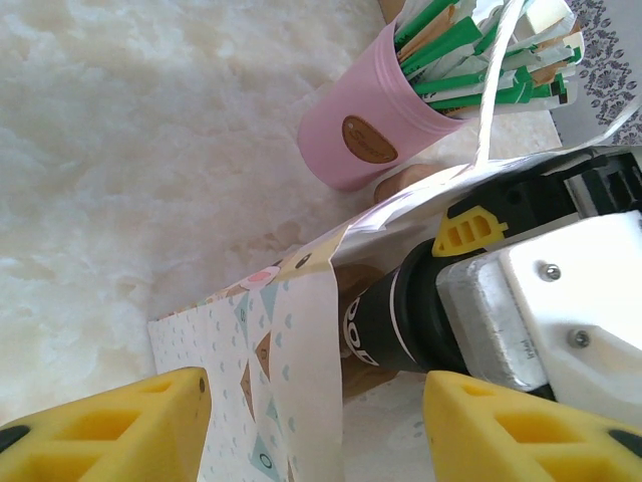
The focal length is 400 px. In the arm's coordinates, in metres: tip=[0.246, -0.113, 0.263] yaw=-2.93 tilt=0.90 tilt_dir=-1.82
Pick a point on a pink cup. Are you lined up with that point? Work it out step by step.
Pink cup: at (375, 132)
Where the gripper would land if lowered vertically: (304, 387)
Offset right in the image ≈ 0.135 m
Offset up in the image ≈ 0.199 m
Image right, in the arm's axes = (cos(yaw), sin(yaw)) = (cos(-2.93), sin(-2.93)) = (-0.978, -0.210)
Image up, in the arm's axes = (-sin(yaw), cos(yaw)) = (0.210, -0.978)
Move = offset right * image right + offset up * image up = 0.135 * (-0.978, -0.210) + 0.199 * (0.210, -0.978) = (-0.090, -0.223) m
Goal = tip + move = (0.246, -0.113) + (-0.090, -0.223) = (0.156, -0.336) m
Length of the move = sqrt((-0.090)^2 + (-0.223)^2) = 0.240 m
Lined up (within 0.02 m)? 0.240 >= 0.02, so no
